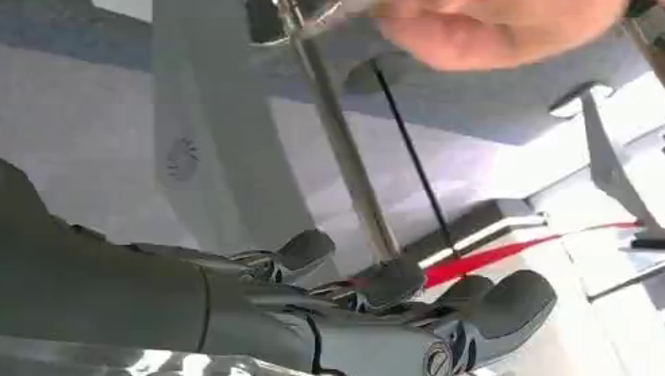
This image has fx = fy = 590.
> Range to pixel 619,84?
Around 3.666 m.
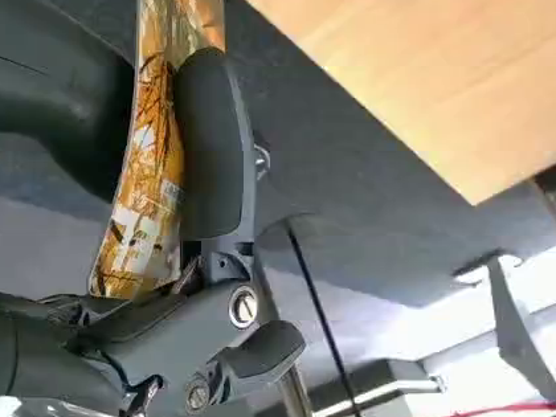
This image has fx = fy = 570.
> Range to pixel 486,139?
Around 0.501 m.
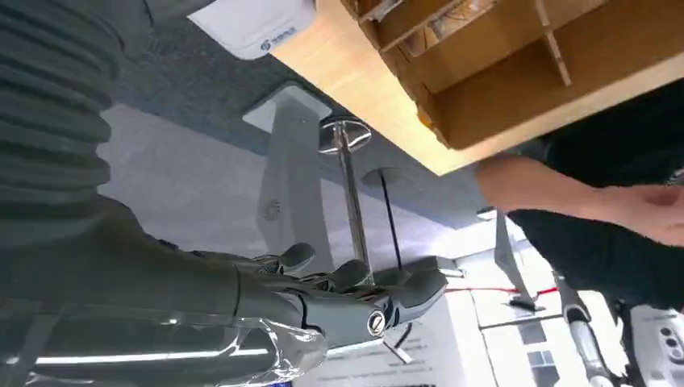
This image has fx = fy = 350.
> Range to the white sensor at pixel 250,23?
Around 0.281 m.
